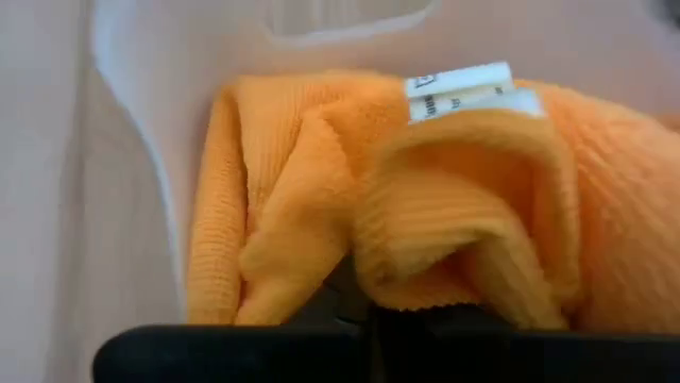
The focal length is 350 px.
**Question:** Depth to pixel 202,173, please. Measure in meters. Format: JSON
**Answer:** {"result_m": 0.107}

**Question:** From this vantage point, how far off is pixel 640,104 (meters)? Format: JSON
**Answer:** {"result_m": 0.167}

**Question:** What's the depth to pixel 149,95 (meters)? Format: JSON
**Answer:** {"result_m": 0.156}

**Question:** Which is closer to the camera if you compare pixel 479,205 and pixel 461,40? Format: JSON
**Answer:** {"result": "pixel 479,205"}

